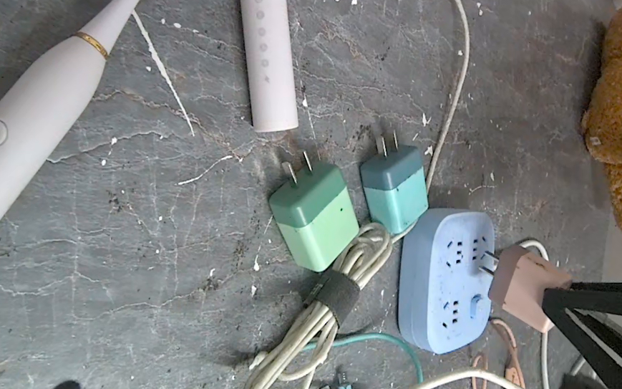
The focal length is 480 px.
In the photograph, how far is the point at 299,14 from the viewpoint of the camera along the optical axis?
279mm

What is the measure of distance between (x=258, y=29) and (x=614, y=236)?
0.714m

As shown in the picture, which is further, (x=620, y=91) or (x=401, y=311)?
(x=620, y=91)

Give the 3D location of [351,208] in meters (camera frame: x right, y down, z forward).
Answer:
(0.024, 0.006, 0.287)

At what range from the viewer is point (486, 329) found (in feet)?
1.552

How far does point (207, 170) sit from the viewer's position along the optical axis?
0.250 meters

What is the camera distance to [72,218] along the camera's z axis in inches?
8.23

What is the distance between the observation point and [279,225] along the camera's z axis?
0.917 feet

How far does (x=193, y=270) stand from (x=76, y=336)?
0.057 meters

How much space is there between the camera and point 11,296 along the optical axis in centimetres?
19.8

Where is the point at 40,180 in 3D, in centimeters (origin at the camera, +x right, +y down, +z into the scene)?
(-10.9, -0.7, 19.9)

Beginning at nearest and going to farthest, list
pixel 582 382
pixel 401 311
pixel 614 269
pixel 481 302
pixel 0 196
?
pixel 582 382 → pixel 0 196 → pixel 401 311 → pixel 481 302 → pixel 614 269

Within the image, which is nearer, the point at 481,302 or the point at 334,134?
the point at 334,134

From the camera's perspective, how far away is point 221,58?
24.8 centimetres

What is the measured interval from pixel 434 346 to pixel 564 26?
0.416m

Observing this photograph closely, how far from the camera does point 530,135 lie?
509mm

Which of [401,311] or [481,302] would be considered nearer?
[401,311]

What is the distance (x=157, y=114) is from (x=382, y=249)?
17.0 centimetres

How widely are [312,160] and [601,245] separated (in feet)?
1.939

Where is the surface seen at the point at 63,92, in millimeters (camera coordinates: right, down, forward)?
(-93, -37, 182)

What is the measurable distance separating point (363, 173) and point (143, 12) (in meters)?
0.168

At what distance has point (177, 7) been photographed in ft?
0.749

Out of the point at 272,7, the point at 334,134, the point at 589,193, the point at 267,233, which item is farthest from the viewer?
the point at 589,193
